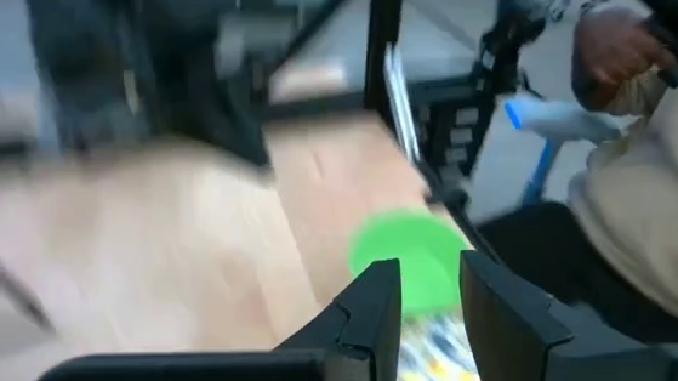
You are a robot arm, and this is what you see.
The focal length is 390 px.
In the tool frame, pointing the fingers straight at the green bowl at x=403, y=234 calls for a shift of 0.4 centimeters to the right and 12.6 centimeters down.
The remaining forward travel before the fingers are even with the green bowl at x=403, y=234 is 28.2 centimeters.
